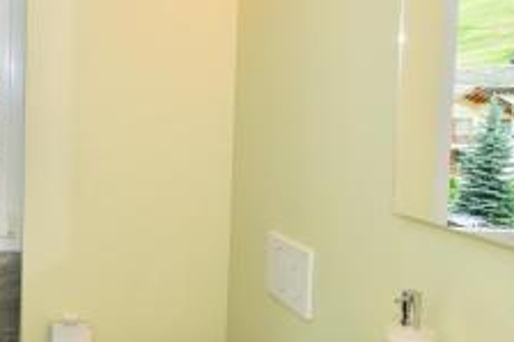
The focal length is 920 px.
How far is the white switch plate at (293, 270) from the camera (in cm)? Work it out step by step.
Opposite edges: (270, 232), (309, 319)
True span: about 23.5 cm
Span in pixels = sqrt((309 - 270)^2 + (319 - 232)^2) = 95 px
Distance = focal length * true span / span in pixels = 920 * 23.5 / 95 = 227.6 cm
